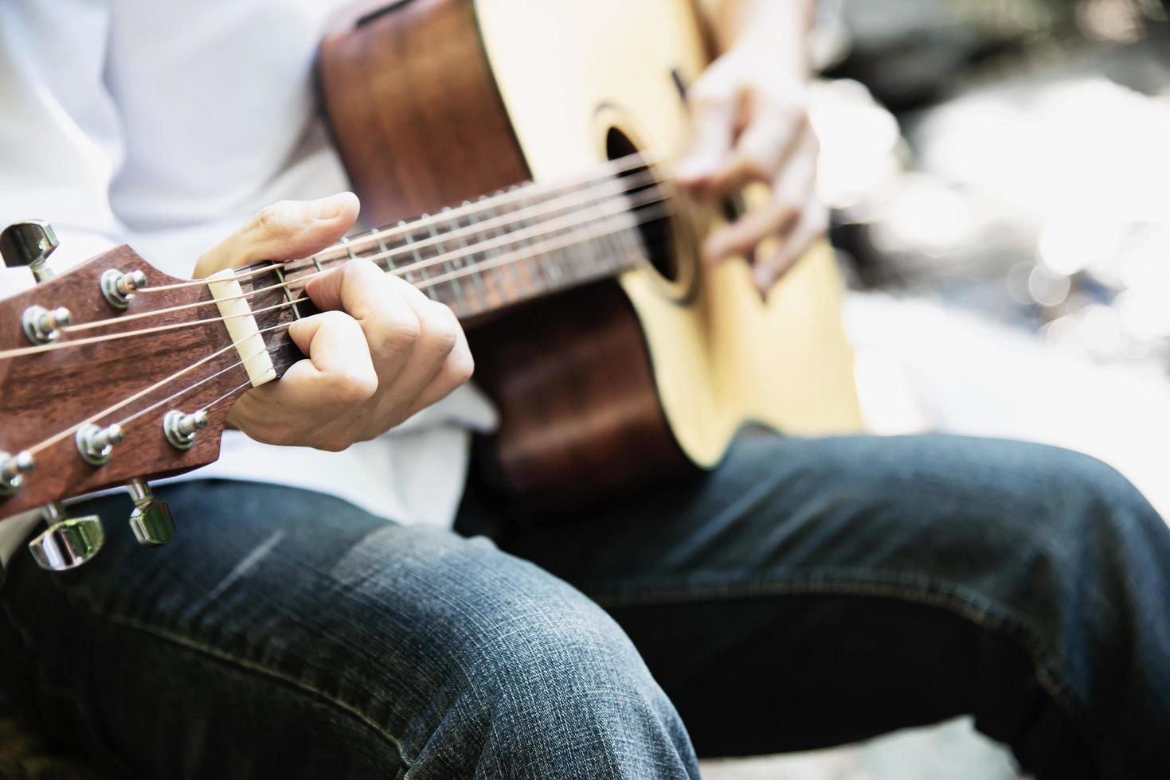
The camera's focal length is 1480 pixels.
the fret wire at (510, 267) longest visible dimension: 54 mm
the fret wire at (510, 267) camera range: 873 mm
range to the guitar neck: 874 mm
